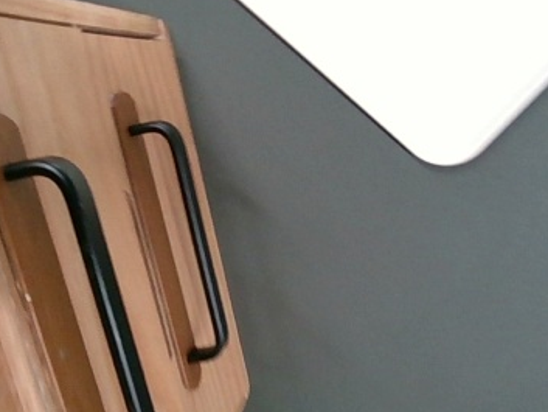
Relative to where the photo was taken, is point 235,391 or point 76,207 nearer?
point 76,207

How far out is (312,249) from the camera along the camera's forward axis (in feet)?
1.715

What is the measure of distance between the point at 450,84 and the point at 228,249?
9.07 inches

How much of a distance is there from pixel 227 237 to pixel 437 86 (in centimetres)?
21.5

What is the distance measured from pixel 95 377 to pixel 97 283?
58mm

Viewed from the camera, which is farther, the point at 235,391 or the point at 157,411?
the point at 235,391

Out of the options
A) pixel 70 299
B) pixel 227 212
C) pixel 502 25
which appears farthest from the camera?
pixel 227 212

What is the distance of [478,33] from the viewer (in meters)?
0.456

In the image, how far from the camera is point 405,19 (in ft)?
1.522

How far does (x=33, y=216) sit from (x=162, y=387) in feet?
0.515

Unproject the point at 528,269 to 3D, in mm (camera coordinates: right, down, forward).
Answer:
(207, 52, 490)

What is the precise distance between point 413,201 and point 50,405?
33.9 cm

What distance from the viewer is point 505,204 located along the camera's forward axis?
483 mm

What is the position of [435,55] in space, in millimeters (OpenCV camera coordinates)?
(122, -113, 465)

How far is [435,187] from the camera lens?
49.1cm

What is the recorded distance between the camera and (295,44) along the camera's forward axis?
0.482 metres

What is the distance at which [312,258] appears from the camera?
52.5 centimetres

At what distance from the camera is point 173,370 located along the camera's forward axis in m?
0.385

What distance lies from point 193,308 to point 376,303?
6.75 inches

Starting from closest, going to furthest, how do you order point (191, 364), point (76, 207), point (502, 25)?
point (76, 207)
point (191, 364)
point (502, 25)

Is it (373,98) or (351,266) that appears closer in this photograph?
(373,98)

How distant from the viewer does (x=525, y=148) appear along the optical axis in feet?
1.544

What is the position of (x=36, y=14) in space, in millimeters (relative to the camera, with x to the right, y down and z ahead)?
(-124, -99, 312)
